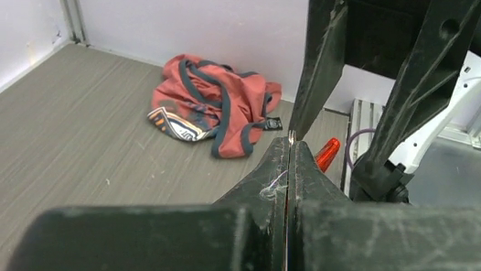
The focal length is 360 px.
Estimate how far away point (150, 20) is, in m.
0.85
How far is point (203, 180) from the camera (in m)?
0.64
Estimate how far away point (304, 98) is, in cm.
19.1
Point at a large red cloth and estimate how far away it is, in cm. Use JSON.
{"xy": [203, 100], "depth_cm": 73.6}
